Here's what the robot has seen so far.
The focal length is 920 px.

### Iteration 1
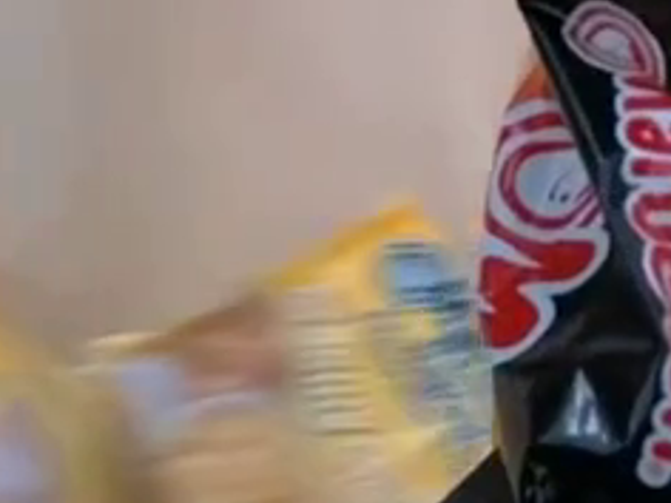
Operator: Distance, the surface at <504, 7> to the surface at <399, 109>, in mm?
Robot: 63 mm
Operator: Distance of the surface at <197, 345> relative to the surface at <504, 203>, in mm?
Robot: 189 mm
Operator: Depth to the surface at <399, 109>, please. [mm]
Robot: 337 mm

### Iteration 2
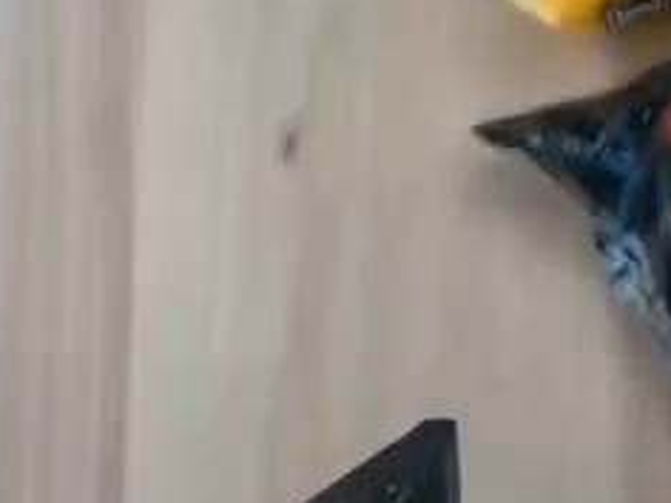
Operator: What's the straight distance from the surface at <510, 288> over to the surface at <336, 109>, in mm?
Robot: 46 mm

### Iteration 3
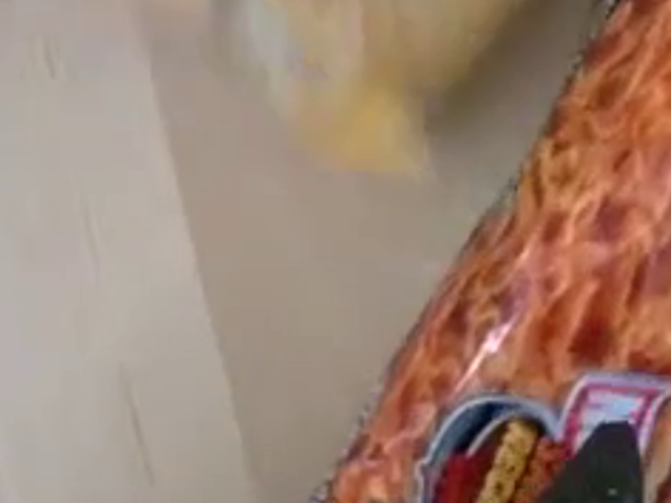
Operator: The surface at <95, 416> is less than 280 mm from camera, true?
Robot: yes
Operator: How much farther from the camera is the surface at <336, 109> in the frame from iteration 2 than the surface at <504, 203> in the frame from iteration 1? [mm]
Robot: 99 mm
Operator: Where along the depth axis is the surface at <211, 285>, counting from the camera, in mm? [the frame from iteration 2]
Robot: 173 mm
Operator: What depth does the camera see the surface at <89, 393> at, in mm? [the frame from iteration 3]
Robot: 169 mm
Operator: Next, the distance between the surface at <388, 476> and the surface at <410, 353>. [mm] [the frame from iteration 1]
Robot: 36 mm
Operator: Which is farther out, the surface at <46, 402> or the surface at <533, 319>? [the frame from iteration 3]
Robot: the surface at <46, 402>
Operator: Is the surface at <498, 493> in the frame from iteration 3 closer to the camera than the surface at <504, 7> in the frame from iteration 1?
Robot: yes
